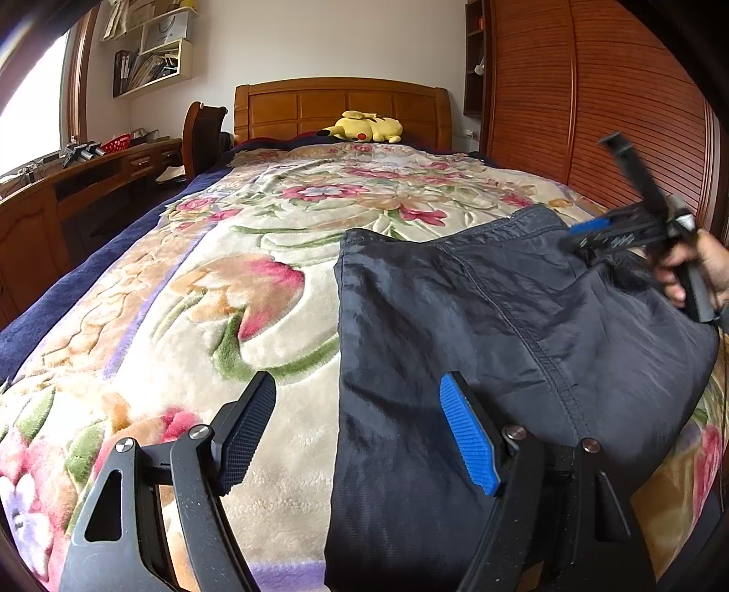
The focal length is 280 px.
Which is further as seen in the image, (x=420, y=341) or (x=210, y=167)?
(x=210, y=167)

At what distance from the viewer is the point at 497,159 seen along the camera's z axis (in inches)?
54.02

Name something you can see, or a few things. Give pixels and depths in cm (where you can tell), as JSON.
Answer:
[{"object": "wooden bench", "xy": [91, 173]}, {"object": "wooden headboard", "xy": [342, 105], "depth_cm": 144.4}, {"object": "floral blanket", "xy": [219, 283], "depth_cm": 27.5}, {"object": "slatted wooden wardrobe", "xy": [592, 114]}, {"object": "dark navy garment", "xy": [479, 328], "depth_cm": 15.5}, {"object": "yellow plush toy", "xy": [365, 128], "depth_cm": 136.9}]

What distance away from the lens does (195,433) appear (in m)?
0.07

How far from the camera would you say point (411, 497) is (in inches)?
3.58

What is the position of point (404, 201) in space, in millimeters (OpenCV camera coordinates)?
(96, -219, 548)

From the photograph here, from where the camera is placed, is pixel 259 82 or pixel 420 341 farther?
pixel 259 82

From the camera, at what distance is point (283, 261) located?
12.41 inches

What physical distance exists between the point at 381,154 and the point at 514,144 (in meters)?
0.76

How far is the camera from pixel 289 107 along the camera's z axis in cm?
139.1

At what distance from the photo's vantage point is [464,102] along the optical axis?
5.150ft

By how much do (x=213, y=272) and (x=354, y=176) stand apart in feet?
2.02

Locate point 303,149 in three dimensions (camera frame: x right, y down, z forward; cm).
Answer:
(-27.5, -79.3, 124.4)

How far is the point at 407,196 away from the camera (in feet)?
1.89

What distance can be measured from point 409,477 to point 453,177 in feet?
3.26

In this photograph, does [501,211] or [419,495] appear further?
[501,211]

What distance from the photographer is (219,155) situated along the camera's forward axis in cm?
116.3

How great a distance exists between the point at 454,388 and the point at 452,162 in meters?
1.47
